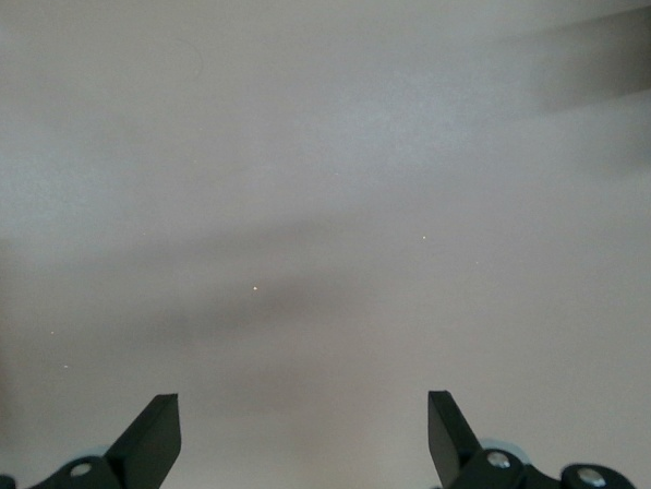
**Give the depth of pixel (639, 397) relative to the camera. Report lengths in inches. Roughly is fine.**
23 in or so.

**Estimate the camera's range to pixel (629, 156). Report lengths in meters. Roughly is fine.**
It's roughly 0.54 m from the lens.

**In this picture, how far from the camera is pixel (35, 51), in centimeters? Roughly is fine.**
Looks like 56 cm.

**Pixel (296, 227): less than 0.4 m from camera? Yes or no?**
no

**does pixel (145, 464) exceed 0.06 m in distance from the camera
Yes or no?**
yes

